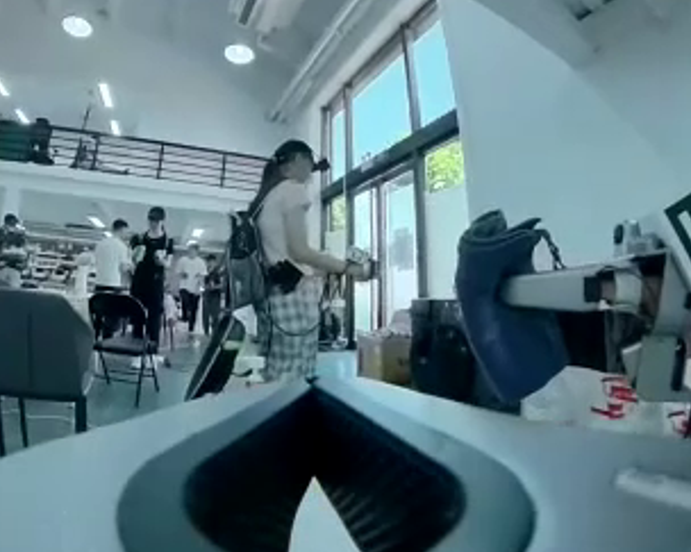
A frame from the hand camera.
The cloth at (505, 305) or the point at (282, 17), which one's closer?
cloth at (505, 305)
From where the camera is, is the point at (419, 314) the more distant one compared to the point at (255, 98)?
no
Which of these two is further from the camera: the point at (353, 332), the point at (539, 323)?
point at (353, 332)
